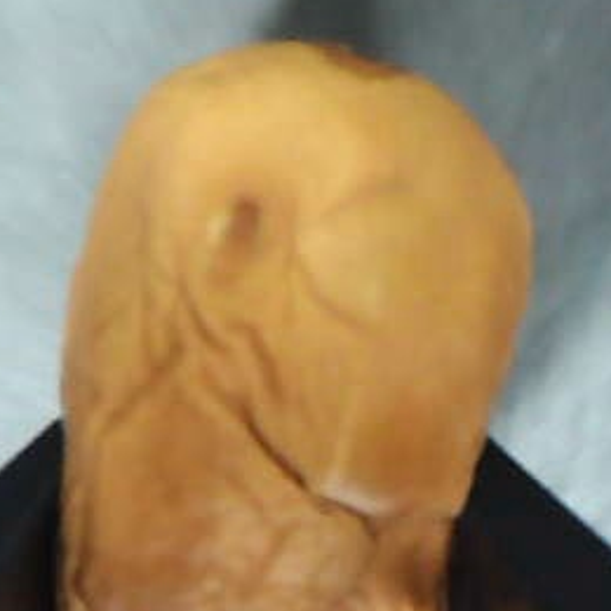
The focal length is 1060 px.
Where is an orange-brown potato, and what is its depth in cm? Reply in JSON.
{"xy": [301, 290], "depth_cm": 9.5}
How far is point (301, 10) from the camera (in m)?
0.153
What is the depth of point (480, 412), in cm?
9.8
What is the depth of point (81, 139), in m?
0.161
